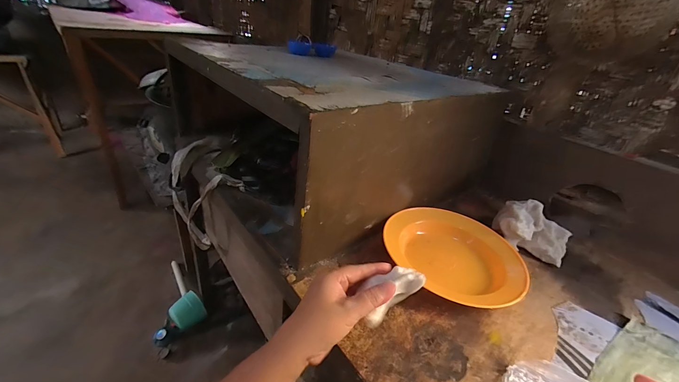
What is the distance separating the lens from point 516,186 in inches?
26.23

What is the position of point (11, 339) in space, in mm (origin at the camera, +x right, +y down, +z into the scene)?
(-1163, 524, 1025)

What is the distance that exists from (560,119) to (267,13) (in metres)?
1.482

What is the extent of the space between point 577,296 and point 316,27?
1.234 meters

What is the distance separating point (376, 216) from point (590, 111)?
603 millimetres

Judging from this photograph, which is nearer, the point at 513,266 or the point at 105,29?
the point at 513,266

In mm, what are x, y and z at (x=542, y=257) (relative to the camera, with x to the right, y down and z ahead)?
(359, 118, 521)

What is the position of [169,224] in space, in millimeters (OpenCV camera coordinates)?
(-922, 182, 1576)

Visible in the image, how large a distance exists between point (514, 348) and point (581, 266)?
10.64 inches

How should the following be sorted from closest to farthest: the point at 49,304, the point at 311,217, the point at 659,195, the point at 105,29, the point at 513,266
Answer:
the point at 311,217, the point at 513,266, the point at 659,195, the point at 49,304, the point at 105,29

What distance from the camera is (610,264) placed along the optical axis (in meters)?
0.539

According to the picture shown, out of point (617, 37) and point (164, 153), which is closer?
point (617, 37)

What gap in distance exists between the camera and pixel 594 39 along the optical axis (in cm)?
50.8

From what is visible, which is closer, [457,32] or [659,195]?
[659,195]

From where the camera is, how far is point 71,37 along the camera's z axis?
44.51 inches

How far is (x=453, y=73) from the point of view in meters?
0.902

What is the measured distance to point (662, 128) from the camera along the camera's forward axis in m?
0.611

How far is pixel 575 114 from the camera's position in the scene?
0.708 meters

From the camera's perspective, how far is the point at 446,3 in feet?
2.781

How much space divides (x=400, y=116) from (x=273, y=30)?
151.3 centimetres

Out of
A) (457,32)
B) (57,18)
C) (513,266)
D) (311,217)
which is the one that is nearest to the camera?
(311,217)

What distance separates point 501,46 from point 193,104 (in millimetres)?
841

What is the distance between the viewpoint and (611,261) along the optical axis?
547mm
